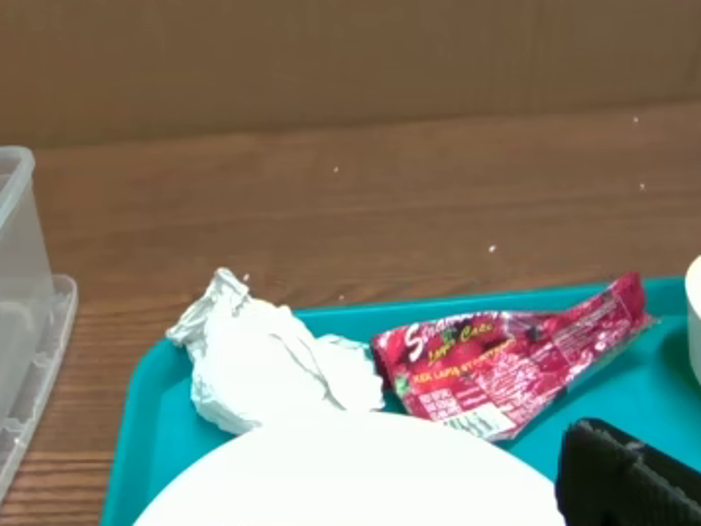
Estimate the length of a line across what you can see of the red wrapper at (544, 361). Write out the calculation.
Actual size ≈ 11.2 cm
Endpoints: (397, 396), (627, 342)
Apparent size = √((627 - 397)² + (396 - 342)²) = 236 px
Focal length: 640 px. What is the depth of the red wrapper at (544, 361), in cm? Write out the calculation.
Depth = focal length · actual size / apparent size = 640 · 11.2 / 236 = 30.4 cm
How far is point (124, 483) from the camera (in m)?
0.270
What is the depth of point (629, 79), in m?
0.574
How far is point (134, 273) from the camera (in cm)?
43.4
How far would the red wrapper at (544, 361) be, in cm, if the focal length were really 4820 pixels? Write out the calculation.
Depth = focal length · actual size / apparent size = 4820 · 11.2 / 236 = 228.7 cm
